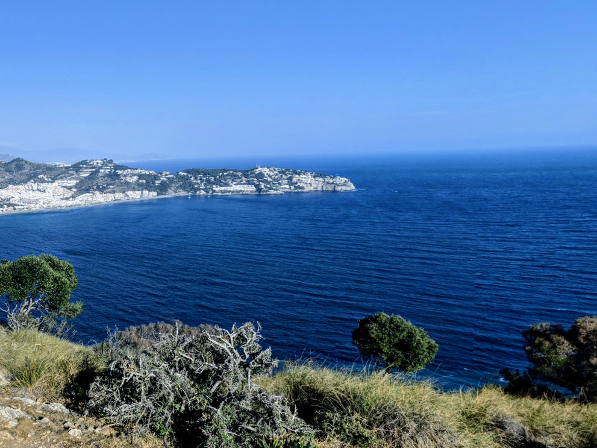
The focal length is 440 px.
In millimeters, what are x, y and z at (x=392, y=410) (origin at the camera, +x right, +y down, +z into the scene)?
(1069, 2238, 5581)

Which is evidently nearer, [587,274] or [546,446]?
[546,446]

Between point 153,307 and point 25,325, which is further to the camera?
point 153,307

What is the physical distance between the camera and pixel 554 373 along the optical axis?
1819cm

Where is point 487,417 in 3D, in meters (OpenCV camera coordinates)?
(2.38, 2.53, 6.27)

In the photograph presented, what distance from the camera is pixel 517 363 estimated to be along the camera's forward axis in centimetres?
3061

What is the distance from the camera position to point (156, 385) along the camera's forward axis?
5.01 metres

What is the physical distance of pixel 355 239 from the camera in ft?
223

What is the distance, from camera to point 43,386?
5835mm

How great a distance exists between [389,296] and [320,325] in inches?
364

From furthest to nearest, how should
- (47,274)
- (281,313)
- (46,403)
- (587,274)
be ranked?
(587,274)
(281,313)
(47,274)
(46,403)

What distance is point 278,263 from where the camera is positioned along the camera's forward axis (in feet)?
181

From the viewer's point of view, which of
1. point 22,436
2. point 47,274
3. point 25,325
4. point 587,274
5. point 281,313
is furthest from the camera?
point 587,274

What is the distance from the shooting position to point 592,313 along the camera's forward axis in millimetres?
37438

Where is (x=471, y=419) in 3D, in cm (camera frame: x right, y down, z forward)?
(217, 254, 621)

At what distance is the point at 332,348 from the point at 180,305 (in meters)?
16.1

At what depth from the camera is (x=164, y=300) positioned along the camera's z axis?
4203 centimetres

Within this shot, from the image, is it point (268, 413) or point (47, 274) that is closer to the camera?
point (268, 413)

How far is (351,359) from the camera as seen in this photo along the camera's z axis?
100ft

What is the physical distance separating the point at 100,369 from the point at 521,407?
6.18m

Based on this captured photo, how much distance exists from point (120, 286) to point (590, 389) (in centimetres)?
4169

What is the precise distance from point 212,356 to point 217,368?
0.96ft

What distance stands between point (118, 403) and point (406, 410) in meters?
3.49
